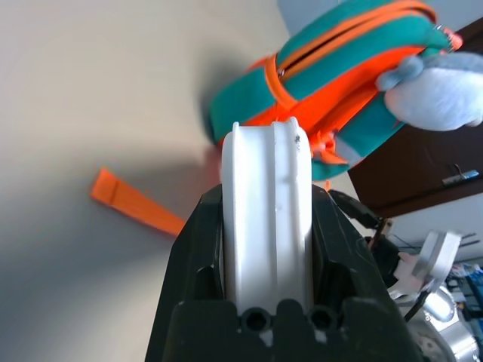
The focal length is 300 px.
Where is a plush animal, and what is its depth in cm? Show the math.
Pixel: (433, 92)
Edges: (429, 56), (429, 130)
Size in pixels = 130 - 56 = 74 px
True size ≈ 6.5 cm
Depth = focal length × true size / size in pixels = 300 × 6.5 / 74 = 26.4 cm
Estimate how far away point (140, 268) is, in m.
0.227
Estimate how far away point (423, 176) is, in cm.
202.7
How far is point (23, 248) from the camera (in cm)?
17.3
